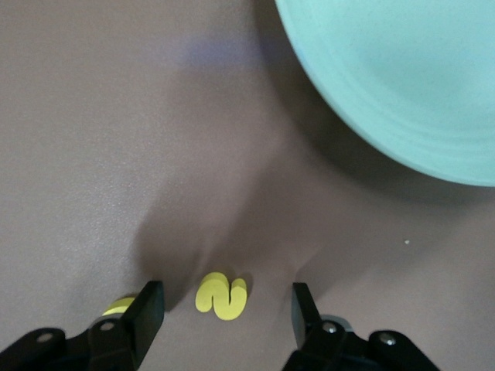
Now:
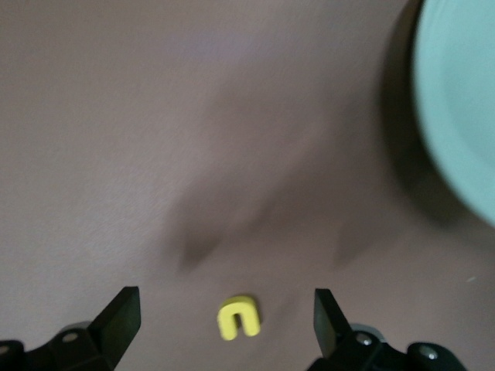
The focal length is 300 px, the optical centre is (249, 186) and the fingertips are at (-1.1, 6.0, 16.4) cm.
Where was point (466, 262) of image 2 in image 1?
[398, 223]
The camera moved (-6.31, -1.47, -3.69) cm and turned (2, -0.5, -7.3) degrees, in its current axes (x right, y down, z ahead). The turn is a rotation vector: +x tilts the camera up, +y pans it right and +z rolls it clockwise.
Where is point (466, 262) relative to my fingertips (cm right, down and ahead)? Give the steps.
In image 1: (398, 223)
Lens distortion: small
With the camera's turn undone = (398, 223) rotated by (-2, 0.5, 7.3) degrees = (396, 253)
Disparity in x = 396 - 466 = -70 px
Pixels from centre = 396 - 249 = 147 px
Depth = (focal length * move right - pixels from centre * move ahead) / disparity = (300 * (-6.31) - 147 * (-3.69)) / (-70) = (-1893 - (-542.43)) / (-70) = -1350.57 / (-70) = 19.3 cm
Right of the camera ~ 14.2 cm
Down from the camera ~ 4.9 cm
From the fingertips = (right, down, depth) - fingertips = (14.2, 4.9, 19.3) - (-1.1, 6.0, 16.4) = (15.3, -1.1, 2.9) cm
Between the fingers? no
